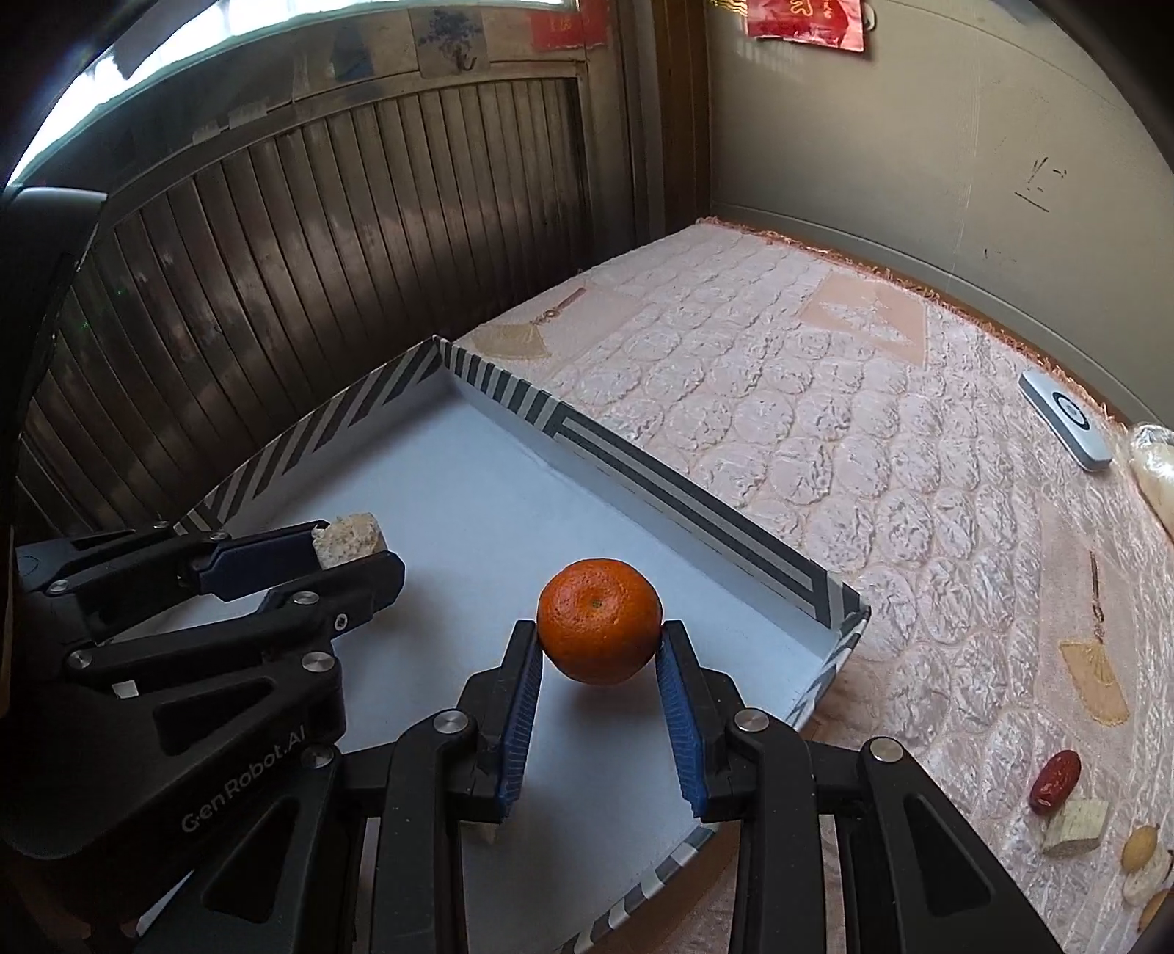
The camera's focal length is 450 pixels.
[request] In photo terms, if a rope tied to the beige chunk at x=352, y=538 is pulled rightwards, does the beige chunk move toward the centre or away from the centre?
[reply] toward the centre
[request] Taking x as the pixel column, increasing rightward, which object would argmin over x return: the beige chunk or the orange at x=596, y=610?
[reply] the beige chunk
